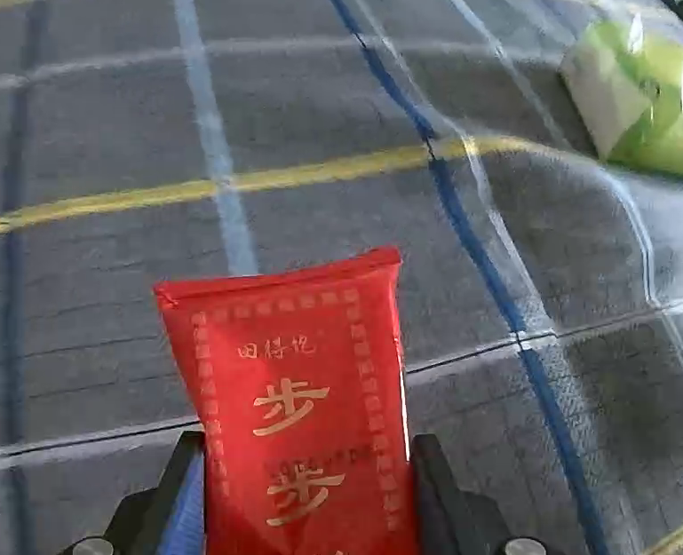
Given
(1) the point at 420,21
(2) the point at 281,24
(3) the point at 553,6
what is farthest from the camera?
(3) the point at 553,6

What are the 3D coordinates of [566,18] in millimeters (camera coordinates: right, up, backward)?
(199, 229, -414)

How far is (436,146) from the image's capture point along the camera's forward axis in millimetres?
271

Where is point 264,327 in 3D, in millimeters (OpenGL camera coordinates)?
(-16, -11, -115)

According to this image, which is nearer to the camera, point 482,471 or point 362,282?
point 362,282

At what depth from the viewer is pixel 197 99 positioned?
27.4 cm

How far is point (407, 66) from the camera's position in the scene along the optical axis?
1.047 ft

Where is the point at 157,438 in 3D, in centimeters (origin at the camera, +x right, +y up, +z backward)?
(-6.6, -5.7, -18.2)

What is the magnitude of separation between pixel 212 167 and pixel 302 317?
0.516 feet

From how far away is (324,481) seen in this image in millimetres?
105

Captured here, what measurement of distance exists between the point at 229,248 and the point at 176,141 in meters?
0.070

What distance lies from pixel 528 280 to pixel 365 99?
130mm

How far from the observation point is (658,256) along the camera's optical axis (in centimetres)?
26.6

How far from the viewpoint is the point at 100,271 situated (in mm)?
212

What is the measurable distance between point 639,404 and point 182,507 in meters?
0.217

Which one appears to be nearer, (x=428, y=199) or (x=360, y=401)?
(x=360, y=401)

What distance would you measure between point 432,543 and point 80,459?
0.140 metres

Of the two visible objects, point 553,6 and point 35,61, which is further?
point 553,6

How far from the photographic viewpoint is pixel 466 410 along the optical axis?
0.208m

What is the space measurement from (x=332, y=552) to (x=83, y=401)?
0.127 m

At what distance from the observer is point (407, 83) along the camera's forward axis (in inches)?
12.12

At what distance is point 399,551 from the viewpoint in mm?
98

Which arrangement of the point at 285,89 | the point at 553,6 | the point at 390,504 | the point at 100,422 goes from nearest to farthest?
the point at 390,504 → the point at 100,422 → the point at 285,89 → the point at 553,6
